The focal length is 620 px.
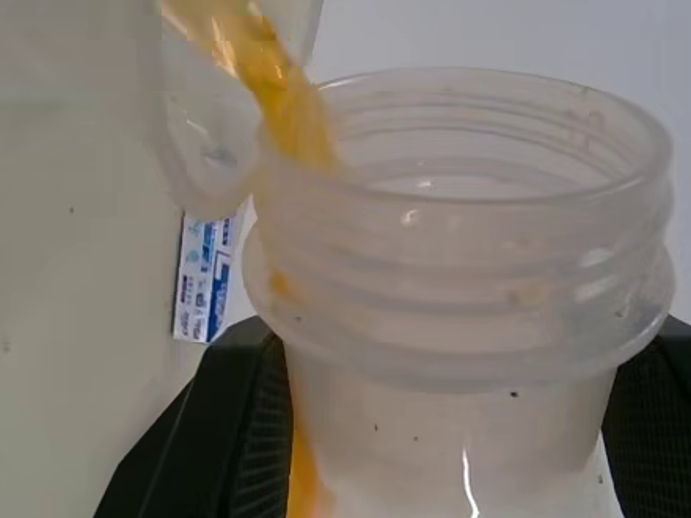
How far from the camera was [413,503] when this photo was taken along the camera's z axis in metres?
0.091

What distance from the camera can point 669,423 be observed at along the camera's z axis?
7.0cm

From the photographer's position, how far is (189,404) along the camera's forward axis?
70mm

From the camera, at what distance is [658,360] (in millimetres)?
73

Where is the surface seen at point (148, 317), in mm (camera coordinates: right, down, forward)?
(-156, 47, 498)

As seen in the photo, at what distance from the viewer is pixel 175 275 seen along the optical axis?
1.763ft

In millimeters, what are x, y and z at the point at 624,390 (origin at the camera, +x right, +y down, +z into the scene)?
(37, 17, 79)

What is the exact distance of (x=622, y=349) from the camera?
0.077m

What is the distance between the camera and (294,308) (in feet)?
0.266

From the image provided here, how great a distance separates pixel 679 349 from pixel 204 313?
0.510 meters

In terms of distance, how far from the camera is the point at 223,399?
70mm

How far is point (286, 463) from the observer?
0.081m

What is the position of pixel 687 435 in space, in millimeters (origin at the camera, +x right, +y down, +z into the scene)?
(38, 20, 66)
